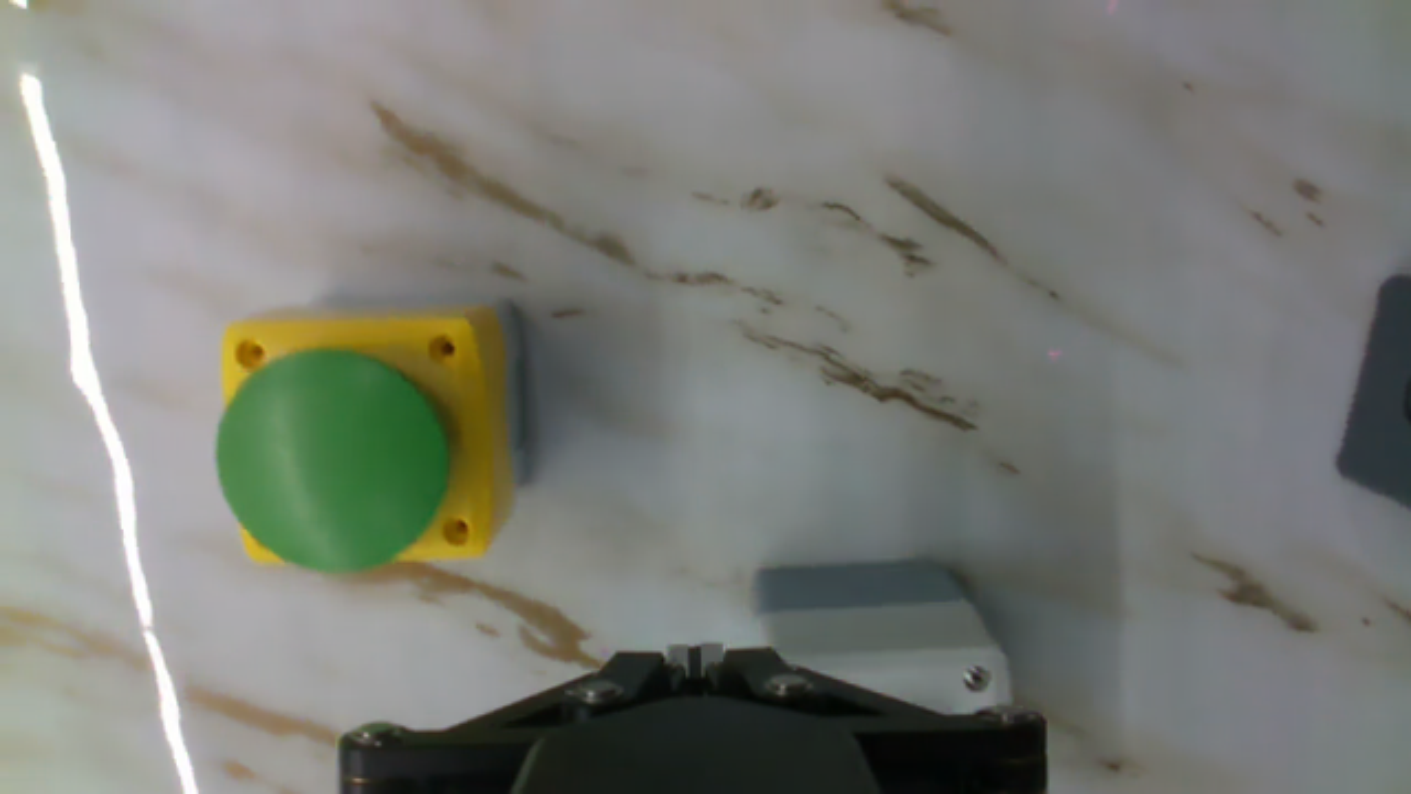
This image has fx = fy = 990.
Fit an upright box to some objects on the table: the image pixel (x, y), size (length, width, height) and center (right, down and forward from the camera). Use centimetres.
1. dark grey plastic part: [905, 581]; [6.7, 0.5, 3.6]; [5.1, 6.4, 34.4] cm

